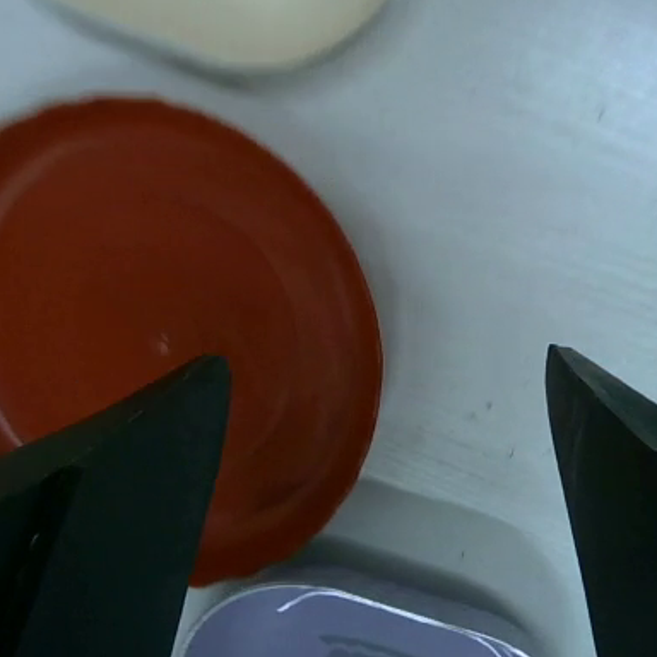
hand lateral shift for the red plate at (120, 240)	9.6 cm left
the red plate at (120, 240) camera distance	23.7 cm
